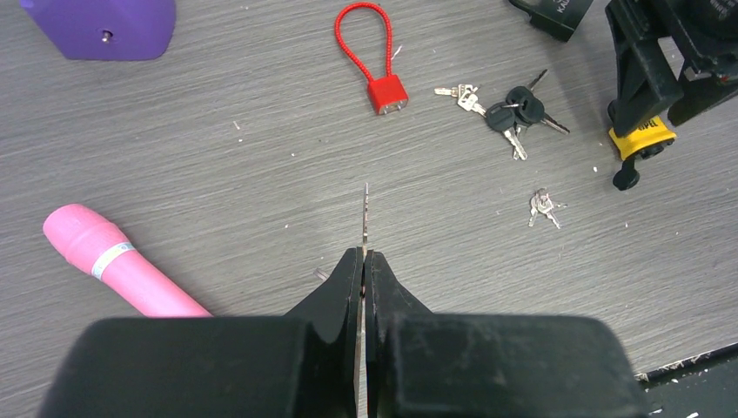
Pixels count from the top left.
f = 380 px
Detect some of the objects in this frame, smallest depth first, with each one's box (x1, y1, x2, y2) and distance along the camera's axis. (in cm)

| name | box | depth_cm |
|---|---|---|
| pink microphone | [43, 204, 211, 317] | 31.2 |
| purple plastic box | [20, 0, 176, 61] | 36.0 |
| red cable padlock | [334, 3, 409, 115] | 37.5 |
| black-headed key | [506, 86, 570, 135] | 37.7 |
| black-headed key | [485, 103, 527, 160] | 38.0 |

